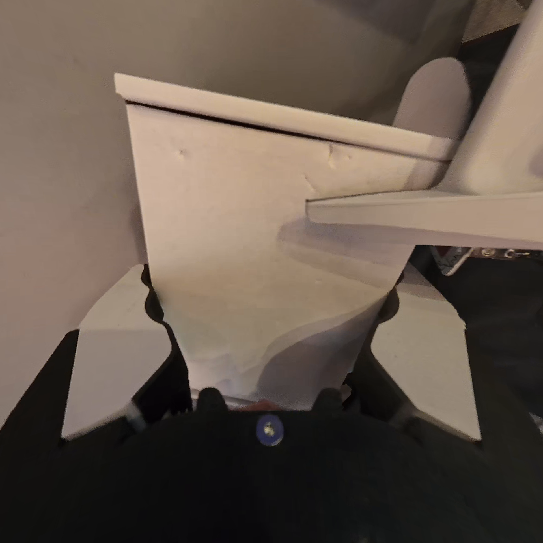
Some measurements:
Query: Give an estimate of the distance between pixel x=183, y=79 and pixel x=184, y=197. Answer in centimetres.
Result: 7.9 cm
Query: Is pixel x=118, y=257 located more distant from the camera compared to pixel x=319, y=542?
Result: yes
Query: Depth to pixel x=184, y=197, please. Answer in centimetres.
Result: 7.8 cm
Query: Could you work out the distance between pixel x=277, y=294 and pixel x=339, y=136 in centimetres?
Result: 6.2 cm
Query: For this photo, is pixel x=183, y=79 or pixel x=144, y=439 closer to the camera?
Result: pixel x=144, y=439
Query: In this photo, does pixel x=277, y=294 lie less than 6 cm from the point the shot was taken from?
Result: no
